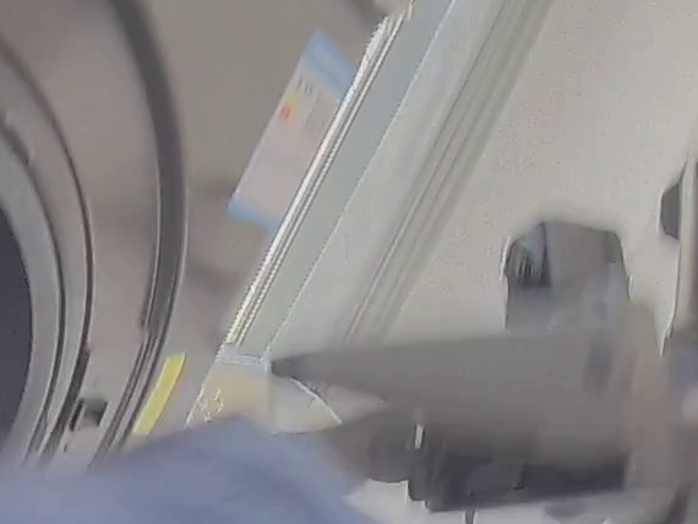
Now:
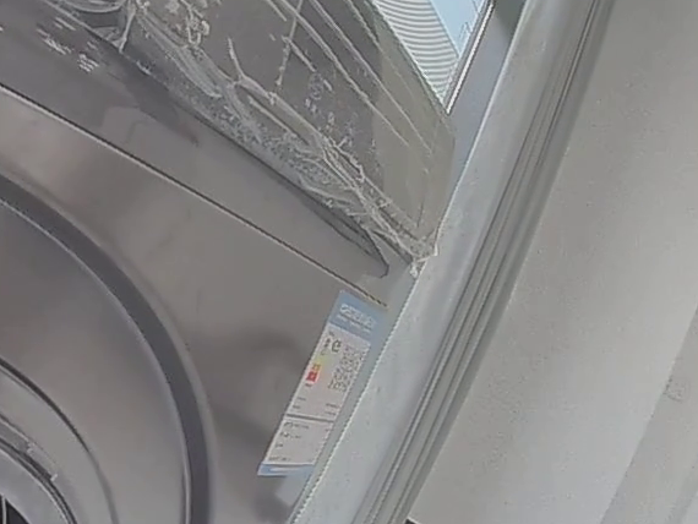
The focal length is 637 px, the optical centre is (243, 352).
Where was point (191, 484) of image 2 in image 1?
[163, 210]
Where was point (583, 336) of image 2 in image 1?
[553, 195]
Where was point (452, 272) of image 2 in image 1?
[426, 118]
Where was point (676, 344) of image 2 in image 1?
[645, 212]
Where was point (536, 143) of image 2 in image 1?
out of view
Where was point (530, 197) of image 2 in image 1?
[510, 52]
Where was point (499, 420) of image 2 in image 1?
[464, 273]
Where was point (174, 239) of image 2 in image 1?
out of view
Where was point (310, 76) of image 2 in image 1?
out of view
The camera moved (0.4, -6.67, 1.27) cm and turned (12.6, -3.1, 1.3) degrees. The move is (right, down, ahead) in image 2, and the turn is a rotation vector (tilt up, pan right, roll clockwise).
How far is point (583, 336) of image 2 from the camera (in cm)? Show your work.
In image 1: (553, 195)
Lens distortion: too large to triangulate
Depth by eye ≈ 224.1 cm
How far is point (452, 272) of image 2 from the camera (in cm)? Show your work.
In image 1: (426, 118)
Lens distortion: too large to triangulate
Depth by eye ≈ 186.7 cm
